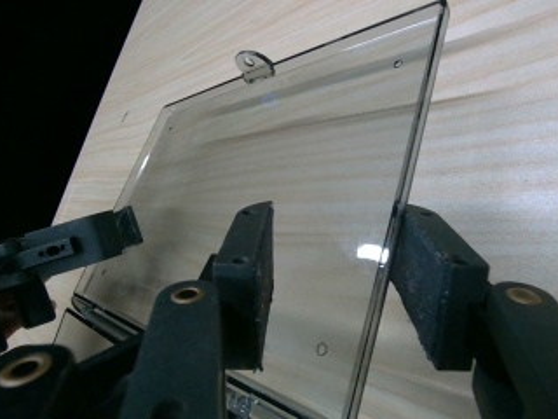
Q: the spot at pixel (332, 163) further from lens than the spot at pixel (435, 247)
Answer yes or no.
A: yes
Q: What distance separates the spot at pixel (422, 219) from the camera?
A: 8.5 centimeters
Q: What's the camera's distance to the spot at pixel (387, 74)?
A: 16.2 centimeters
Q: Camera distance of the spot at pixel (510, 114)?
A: 11.9 centimeters
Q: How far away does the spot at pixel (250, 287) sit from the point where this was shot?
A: 7.3 centimeters
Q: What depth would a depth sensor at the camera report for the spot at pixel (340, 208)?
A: 15.6 centimeters
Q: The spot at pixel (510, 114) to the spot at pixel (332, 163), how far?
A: 7.2 centimeters
